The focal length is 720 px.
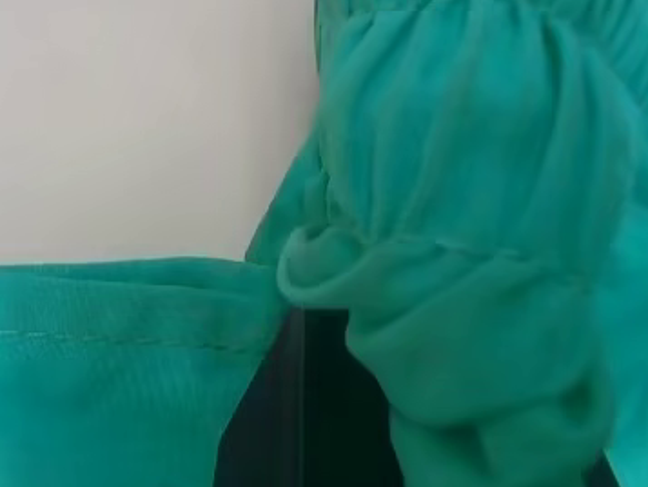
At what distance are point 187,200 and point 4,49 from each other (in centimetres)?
11.4

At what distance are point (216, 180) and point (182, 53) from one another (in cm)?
6.1

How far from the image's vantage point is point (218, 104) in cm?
24.7

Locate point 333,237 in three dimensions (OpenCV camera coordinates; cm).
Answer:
(0.1, -0.1, 6.9)

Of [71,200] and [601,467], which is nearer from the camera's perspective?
[601,467]

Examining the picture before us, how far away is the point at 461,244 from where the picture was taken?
64 mm

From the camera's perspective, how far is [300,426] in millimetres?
61

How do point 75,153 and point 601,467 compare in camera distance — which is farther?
point 75,153

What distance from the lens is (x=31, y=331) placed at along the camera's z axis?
0.107 meters

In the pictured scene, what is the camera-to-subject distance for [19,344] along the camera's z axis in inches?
4.20

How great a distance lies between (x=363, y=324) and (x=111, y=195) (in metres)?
0.182

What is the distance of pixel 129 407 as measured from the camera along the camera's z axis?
103 mm

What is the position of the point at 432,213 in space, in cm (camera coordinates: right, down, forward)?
(1.0, -0.3, 6.4)

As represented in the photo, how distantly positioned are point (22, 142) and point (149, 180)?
0.053 meters

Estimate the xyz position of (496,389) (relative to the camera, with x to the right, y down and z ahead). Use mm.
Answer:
(15, 12, 62)

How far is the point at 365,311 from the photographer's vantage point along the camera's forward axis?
0.066 metres

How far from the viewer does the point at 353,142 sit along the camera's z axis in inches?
2.65

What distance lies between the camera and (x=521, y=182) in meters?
0.064

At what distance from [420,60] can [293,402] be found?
3.3 cm

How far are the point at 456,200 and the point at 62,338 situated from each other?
0.068 m
